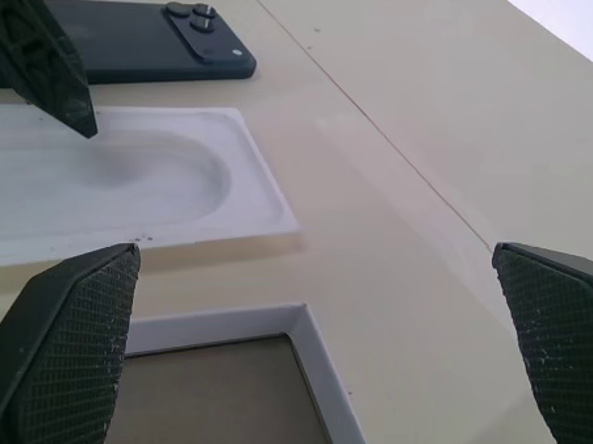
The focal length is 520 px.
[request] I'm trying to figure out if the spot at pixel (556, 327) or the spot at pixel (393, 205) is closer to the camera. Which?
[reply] spot at pixel (556, 327)
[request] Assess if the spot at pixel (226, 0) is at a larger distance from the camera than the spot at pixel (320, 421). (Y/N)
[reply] Y.
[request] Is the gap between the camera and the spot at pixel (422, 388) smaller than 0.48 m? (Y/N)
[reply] Y.
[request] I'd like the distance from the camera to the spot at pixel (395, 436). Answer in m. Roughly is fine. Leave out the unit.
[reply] 0.19
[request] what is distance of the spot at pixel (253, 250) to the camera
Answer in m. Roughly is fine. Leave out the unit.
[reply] 0.22
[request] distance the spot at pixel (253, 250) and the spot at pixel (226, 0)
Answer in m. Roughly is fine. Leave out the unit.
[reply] 0.26
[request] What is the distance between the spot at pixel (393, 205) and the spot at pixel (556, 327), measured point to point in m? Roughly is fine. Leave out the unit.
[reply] 0.20
